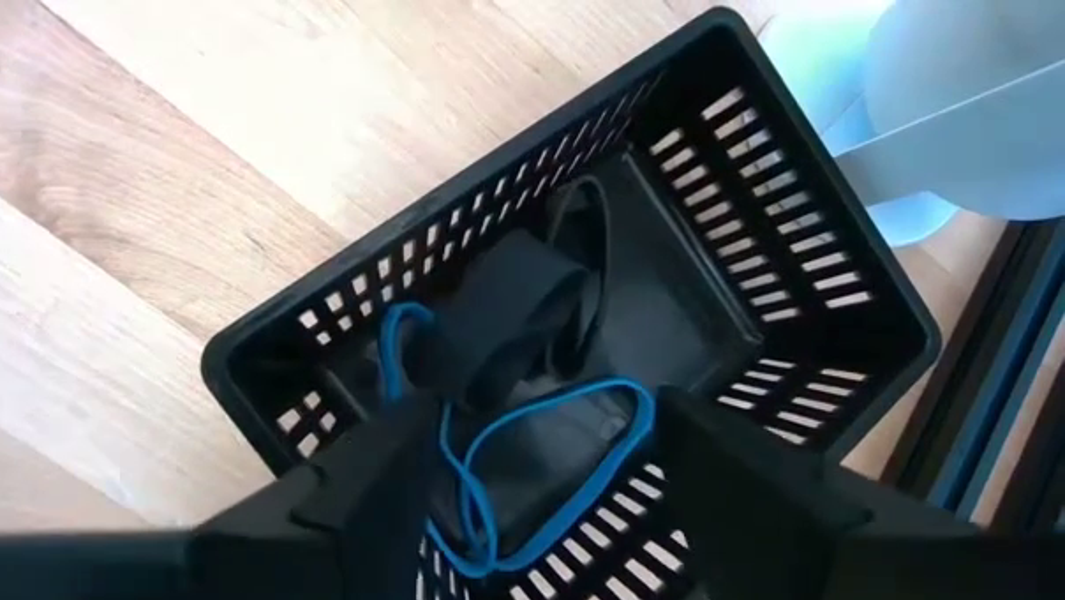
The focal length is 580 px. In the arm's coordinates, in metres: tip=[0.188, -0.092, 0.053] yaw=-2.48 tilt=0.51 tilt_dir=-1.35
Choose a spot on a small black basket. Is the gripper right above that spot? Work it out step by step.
Small black basket: pixel (769, 316)
Spot straight below the gripper: (497, 400)
Error right in the image ≈ 0.098 m
Error up in the image ≈ 0.026 m
Image right, in the arm's axes = (cos(yaw), sin(yaw)) = (cos(-2.48), sin(-2.48)) = (-0.789, -0.614)
Image up, in the arm's axes = (-sin(yaw), cos(yaw)) = (0.614, -0.789)
Move = error right × image right + error up × image up = 0.098 × (-0.789, -0.614) + 0.026 × (0.614, -0.789) = (-0.061, -0.081) m
Goal = tip + move = (0.188, -0.092) + (-0.061, -0.081) = (0.127, -0.173) m
Distance to move = √((-0.061)² + (-0.081)²) = 0.101 m
Lined up (within 0.02 m)? 0.101 ≥ 0.02, so no
